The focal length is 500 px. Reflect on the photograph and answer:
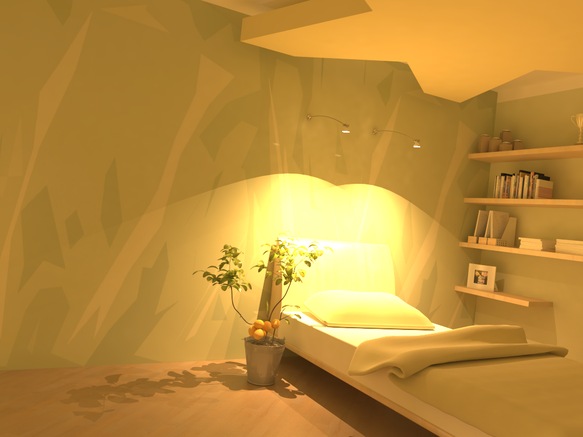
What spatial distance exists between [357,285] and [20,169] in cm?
239

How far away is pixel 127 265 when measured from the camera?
318cm

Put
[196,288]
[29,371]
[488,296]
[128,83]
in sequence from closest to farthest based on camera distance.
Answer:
[29,371] < [128,83] < [196,288] < [488,296]

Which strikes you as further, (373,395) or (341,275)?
(341,275)

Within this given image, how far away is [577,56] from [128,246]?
116 inches

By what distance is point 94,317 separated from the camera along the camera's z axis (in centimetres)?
310

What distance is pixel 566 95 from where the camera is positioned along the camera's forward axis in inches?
162

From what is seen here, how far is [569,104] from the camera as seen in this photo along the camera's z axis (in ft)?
13.4

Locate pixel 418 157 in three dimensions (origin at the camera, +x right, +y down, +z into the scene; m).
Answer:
(1.08, -0.52, 4.29)

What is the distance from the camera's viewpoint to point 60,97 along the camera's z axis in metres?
2.95

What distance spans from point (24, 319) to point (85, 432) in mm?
1007

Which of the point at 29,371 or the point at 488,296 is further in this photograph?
the point at 488,296

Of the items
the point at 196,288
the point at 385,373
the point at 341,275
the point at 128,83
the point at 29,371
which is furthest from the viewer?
the point at 341,275

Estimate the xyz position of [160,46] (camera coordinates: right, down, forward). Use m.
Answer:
(-0.83, -1.09, 3.21)

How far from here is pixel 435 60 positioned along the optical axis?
10.8 feet

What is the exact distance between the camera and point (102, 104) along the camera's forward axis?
3063mm

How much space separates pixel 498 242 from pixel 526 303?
1.92ft

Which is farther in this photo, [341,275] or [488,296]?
[488,296]

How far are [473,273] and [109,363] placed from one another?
3.08 metres

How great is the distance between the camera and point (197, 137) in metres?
3.36

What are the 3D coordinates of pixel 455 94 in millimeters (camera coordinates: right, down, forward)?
(1319, -995, 4055)

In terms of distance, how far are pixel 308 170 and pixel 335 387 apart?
1.56m

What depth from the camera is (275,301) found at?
356 centimetres
